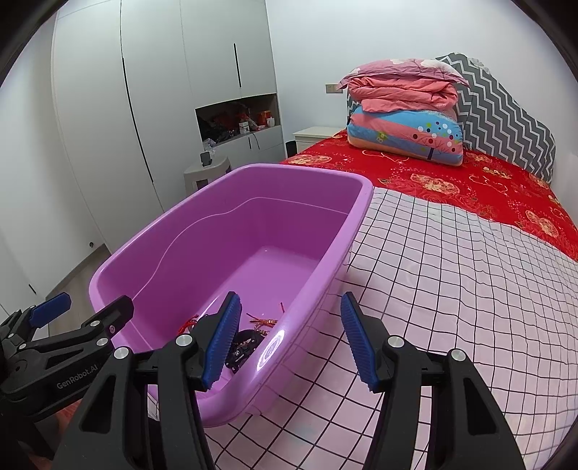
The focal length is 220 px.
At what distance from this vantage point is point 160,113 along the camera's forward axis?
1.165m

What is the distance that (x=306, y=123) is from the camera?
2.087m

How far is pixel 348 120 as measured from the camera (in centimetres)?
158.6

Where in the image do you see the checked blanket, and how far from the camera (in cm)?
[451, 274], 37.5 cm

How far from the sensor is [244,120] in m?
2.033

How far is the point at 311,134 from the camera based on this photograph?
5.669 feet

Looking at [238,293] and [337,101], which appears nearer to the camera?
[238,293]

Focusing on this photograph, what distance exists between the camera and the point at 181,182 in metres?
1.537

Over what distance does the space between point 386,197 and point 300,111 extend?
1895mm

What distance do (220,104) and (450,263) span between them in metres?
2.400

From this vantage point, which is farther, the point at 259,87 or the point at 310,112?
the point at 310,112

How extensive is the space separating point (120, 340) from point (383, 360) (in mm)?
190

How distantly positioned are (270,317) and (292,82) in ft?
7.639

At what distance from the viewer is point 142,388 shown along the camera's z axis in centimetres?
6.3

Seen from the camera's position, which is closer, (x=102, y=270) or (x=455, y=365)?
(x=455, y=365)

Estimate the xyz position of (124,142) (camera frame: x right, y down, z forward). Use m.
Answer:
(-1.098, -0.687, 1.047)

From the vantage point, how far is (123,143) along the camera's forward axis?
1038 millimetres

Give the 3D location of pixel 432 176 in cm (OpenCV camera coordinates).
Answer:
(61.1, -30.2, 78.3)
